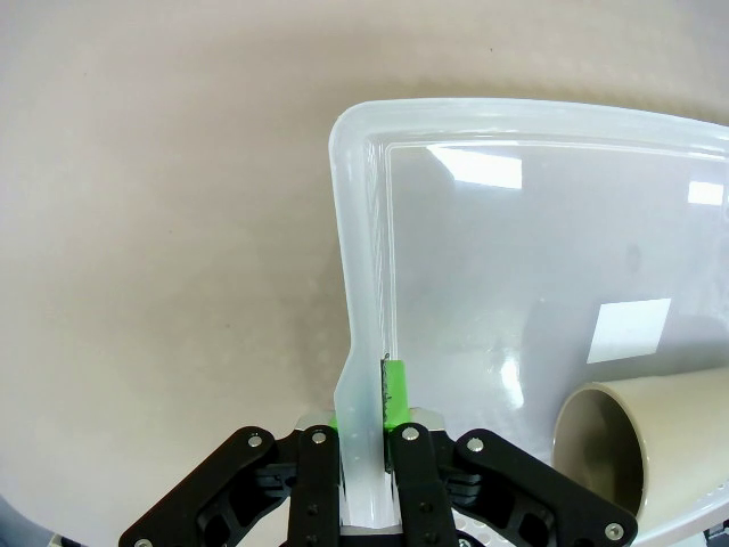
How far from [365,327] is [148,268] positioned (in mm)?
116

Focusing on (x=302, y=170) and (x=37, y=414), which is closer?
(x=302, y=170)

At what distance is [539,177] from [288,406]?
16.7 centimetres

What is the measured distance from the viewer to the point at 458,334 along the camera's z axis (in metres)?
0.188

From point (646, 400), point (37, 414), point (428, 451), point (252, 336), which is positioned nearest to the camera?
point (428, 451)

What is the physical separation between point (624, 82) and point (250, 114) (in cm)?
16.4

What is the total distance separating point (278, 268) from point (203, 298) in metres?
0.042

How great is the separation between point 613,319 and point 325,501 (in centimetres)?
16.7

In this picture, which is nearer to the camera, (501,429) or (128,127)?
(128,127)

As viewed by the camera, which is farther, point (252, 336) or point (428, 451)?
point (252, 336)

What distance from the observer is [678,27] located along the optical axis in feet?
0.418

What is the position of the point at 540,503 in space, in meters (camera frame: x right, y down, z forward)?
(0.042, 0.053, 0.081)

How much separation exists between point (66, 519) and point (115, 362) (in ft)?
0.914

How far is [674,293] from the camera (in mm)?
173

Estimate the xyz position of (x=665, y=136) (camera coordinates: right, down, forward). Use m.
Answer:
(0.131, -0.062, 0.138)

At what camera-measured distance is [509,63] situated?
14.4 centimetres

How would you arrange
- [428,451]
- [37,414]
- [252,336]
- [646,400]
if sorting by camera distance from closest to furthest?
[428,451] < [646,400] < [252,336] < [37,414]

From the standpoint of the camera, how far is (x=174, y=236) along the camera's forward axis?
0.176m

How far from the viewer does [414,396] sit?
201 millimetres

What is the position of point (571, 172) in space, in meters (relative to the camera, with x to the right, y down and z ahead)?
(0.087, -0.045, 0.155)

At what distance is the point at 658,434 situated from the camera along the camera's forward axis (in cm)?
12.7

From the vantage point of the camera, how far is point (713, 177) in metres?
0.150

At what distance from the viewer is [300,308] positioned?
7.42 inches
